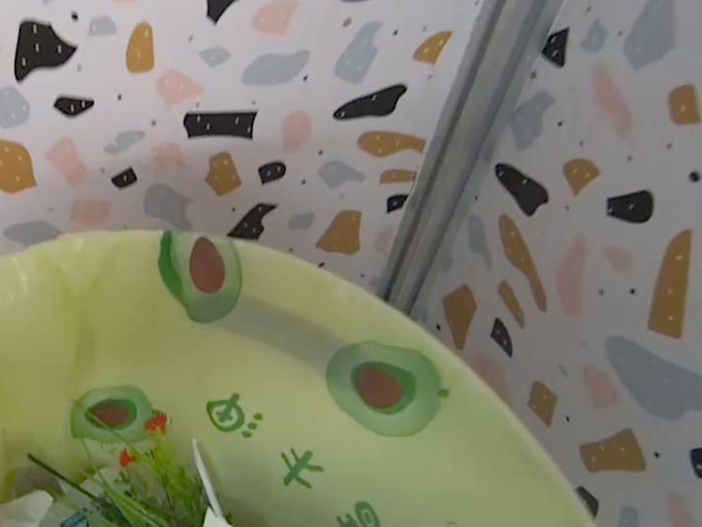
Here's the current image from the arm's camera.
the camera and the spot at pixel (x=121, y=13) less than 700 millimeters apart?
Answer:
Yes
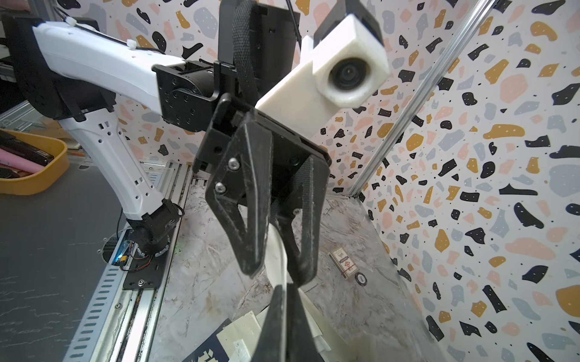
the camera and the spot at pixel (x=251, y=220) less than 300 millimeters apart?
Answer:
Yes
